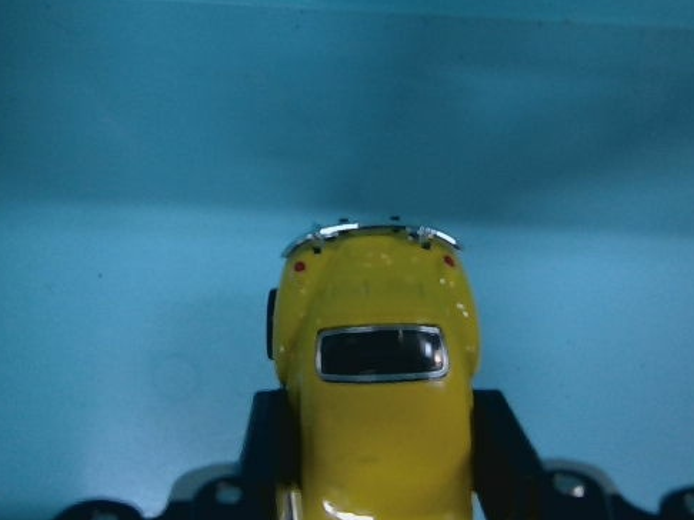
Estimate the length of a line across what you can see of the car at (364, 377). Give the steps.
Physical size ≈ 4.1 cm
Opposite edges: (277, 377), (471, 377)
Size in pixels = 471 - 277 = 194 px
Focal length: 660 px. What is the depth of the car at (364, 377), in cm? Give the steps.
Depth = focal length · physical size / size in pixels = 660 · 4.1 / 194 = 13.9 cm
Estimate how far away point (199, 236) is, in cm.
19.8
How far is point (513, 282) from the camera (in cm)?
19.6
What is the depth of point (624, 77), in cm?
18.8
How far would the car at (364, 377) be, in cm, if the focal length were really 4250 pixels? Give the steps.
Depth = focal length · physical size / size in pixels = 4250 · 4.1 / 194 = 89.8 cm
